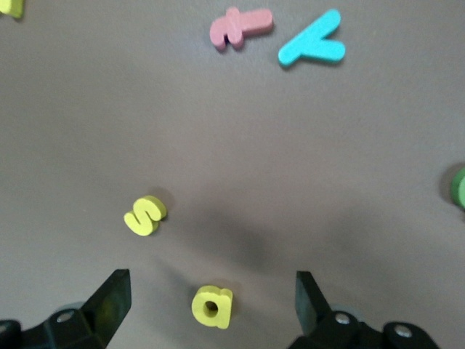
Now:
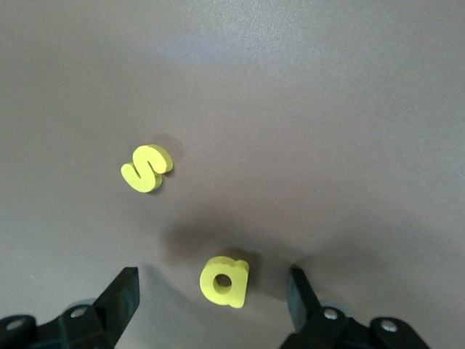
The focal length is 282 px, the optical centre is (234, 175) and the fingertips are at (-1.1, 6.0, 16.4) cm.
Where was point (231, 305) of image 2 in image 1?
[218, 327]
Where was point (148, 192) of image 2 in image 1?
[147, 235]
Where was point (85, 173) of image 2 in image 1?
[94, 219]
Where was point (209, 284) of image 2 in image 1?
[200, 309]
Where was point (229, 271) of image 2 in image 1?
[215, 298]
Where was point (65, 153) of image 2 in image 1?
[77, 203]
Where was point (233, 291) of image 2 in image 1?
[219, 315]
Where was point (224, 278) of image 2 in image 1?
[212, 304]
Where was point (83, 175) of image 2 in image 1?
[93, 221]
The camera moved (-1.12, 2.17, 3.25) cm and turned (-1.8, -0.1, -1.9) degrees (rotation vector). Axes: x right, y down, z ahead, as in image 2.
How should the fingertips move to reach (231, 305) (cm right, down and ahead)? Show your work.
Match in image 1: (218, 327)
Lens distortion: small
Without the rotation = (218, 327) rotated by (1.8, 0.1, 1.9) degrees = (214, 315)
Parallax in x = 214 - 231 = -17 px
Pixels from centre = 214 - 234 = -20 px
Depth = (focal length · move right - pixels from centre · move ahead) / parallax = (282 · (-1.12) - (-20) · 3.25) / (-17) = (-315.84 - (-65)) / (-17) = -250.84 / (-17) = 14.8 cm
Right of the camera = (x - centre x) · depth / focal length = (231 - 234) · 14.8 / 282 = -0.2 cm
Down from the camera = (y - centre y) · depth / focal length = (305 - 175) · 14.8 / 282 = 6.8 cm
From the fingertips = (right, down, depth) - fingertips = (-0.2, 6.8, 14.8) - (-1.1, 6.0, 16.4) = (0.9, 0.8, -1.6) cm
Between the fingers? yes
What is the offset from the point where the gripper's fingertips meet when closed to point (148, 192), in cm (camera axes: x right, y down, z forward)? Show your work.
Match in image 1: (147, 235)
Lens distortion: small
Without the rotation = (147, 235) rotated by (1.8, 0.1, 1.9) degrees = (146, 223)
Parallax in y = 223 - 192 = 31 px
Pixels from centre = 223 - 175 = 48 px
Depth = (focal length · move down - pixels from centre · move ahead) / parallax = (282 · 2.17 - 48 · 3.25) / 31 = (611.94 - 156) / 31 = 455.94 / 31 = 14.7 cm
Right of the camera = (x - centre x) · depth / focal length = (148 - 234) · 14.7 / 282 = -4.5 cm
Down from the camera = (y - centre y) · depth / focal length = (192 - 175) · 14.7 / 282 = 0.9 cm
From the fingertips = (right, down, depth) - fingertips = (-4.5, 0.9, 14.7) - (-1.1, 6.0, 16.4) = (-3.4, -5.1, -1.7) cm
Between the fingers? no
